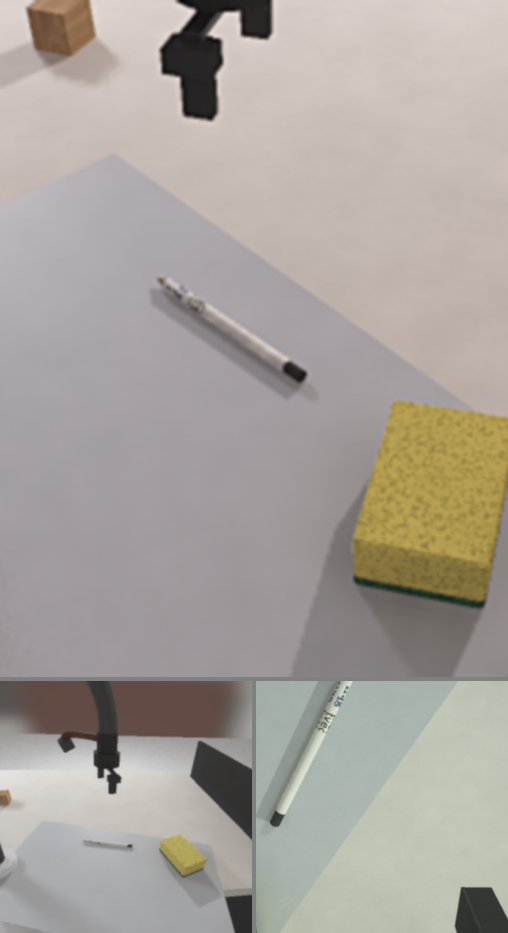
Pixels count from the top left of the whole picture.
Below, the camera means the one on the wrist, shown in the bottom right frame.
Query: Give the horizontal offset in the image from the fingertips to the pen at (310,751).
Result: 2.9 centimeters left
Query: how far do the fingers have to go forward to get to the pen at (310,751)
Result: 16.8 centimeters
